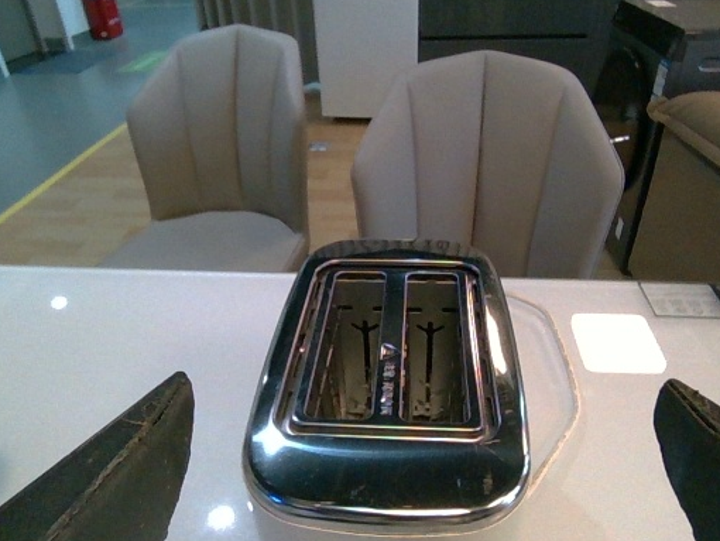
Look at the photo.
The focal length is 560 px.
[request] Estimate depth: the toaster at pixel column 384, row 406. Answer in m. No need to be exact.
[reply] 0.31 metres.
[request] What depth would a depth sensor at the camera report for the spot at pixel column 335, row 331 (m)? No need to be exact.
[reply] 0.41 metres.
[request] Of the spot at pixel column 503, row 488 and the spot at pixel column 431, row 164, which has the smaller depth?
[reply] The spot at pixel column 503, row 488.
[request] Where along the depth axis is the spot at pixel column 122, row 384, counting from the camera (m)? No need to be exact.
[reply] 0.61 metres.
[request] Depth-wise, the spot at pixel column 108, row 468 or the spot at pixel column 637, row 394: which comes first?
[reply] The spot at pixel column 108, row 468.
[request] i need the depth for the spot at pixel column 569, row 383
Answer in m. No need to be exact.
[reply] 0.58 metres.
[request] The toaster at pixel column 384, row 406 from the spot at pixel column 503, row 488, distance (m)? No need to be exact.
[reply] 0.08 metres.
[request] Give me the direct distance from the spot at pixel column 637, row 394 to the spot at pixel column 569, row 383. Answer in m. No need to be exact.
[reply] 0.07 metres.
